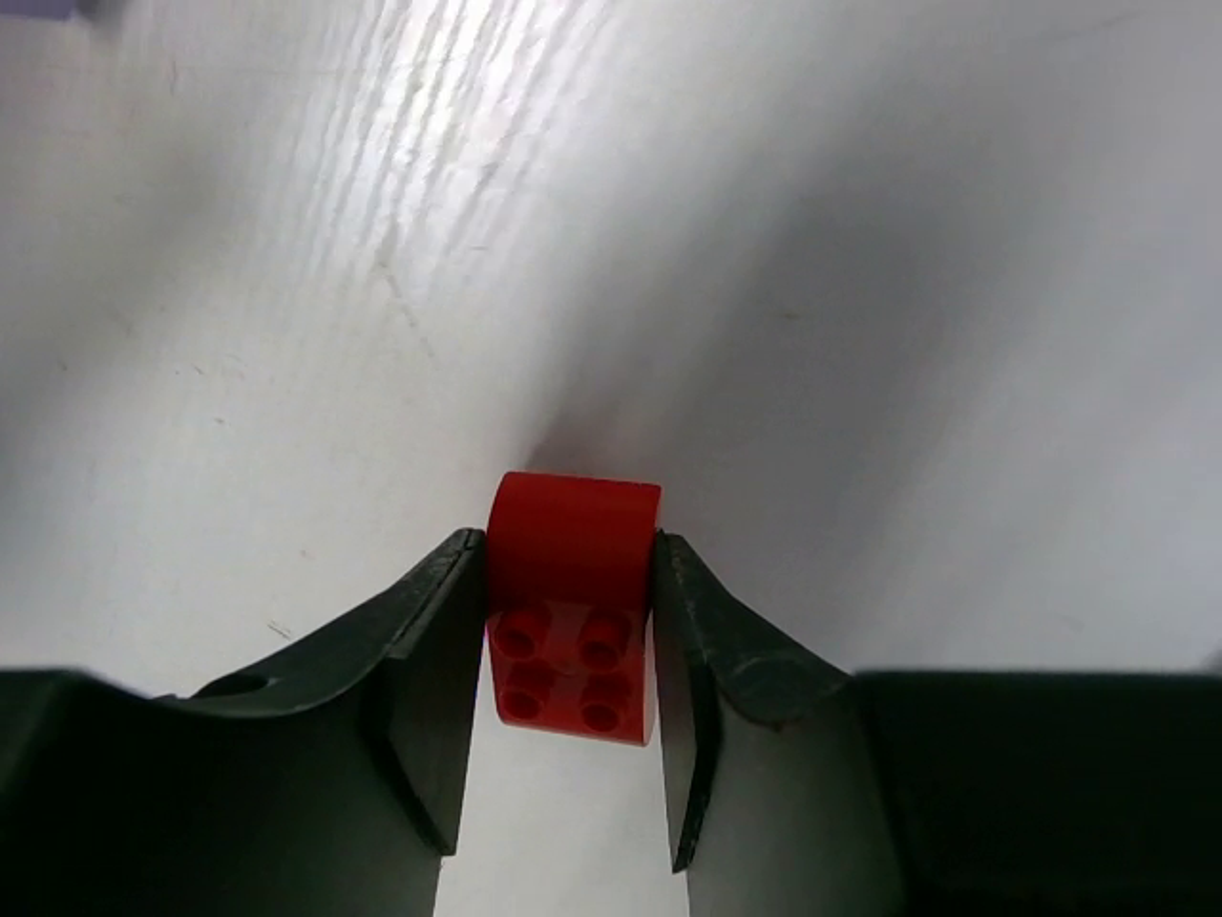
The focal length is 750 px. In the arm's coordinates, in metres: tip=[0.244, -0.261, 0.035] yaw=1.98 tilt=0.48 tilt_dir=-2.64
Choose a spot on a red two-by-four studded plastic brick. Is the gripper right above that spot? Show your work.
Red two-by-four studded plastic brick: at (569, 539)
Going straight down, the gripper lands at: (569, 549)
Gap right in the image ≈ 0.001 m
Gap up in the image ≈ 0.007 m
Image right, in the arm's axes = (cos(yaw), sin(yaw)) = (cos(1.98), sin(1.98)) = (-0.398, 0.917)
Image up, in the arm's axes = (-sin(yaw), cos(yaw)) = (-0.917, -0.398)
Move = gap right × image right + gap up × image up = 0.001 × (-0.398, 0.917) + 0.007 × (-0.917, -0.398) = (-0.007, -0.002) m
New position = tip + move = (0.244, -0.261) + (-0.007, -0.002) = (0.237, -0.263) m
Distance to move = √((-0.007)² + (-0.002)²) = 0.007 m
Lined up (within 0.02 m)? 0.007 < 0.02, so yes
